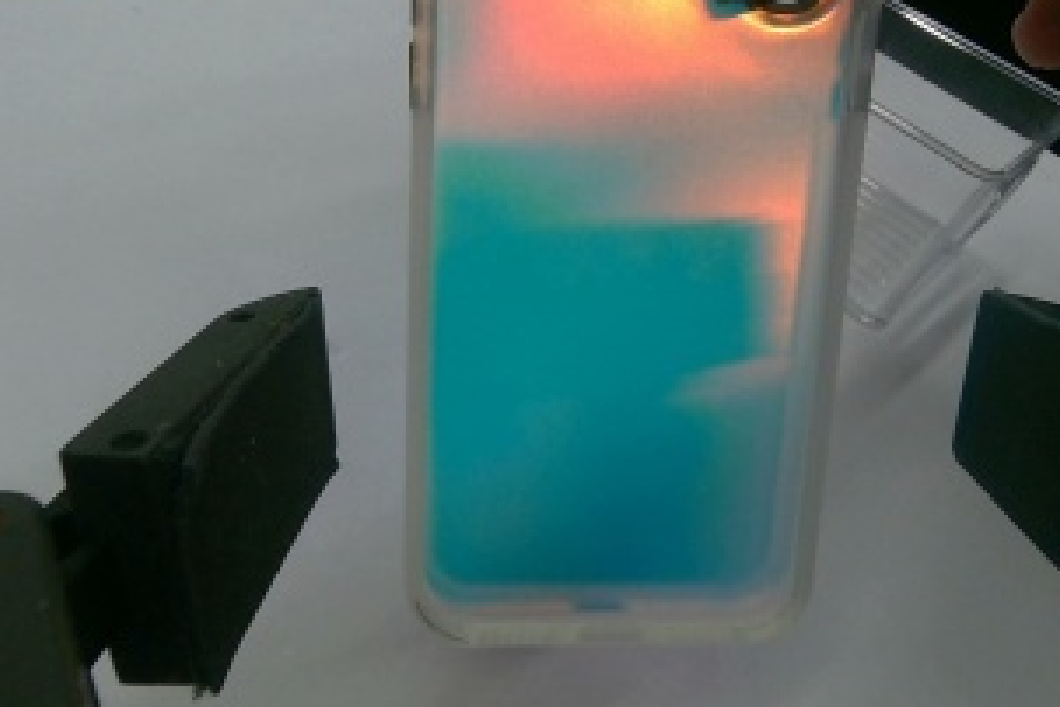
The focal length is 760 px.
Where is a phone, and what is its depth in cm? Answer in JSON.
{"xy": [641, 117], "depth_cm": 11.9}
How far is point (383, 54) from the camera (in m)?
0.336
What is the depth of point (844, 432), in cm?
24.9
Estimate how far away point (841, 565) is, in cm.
21.5
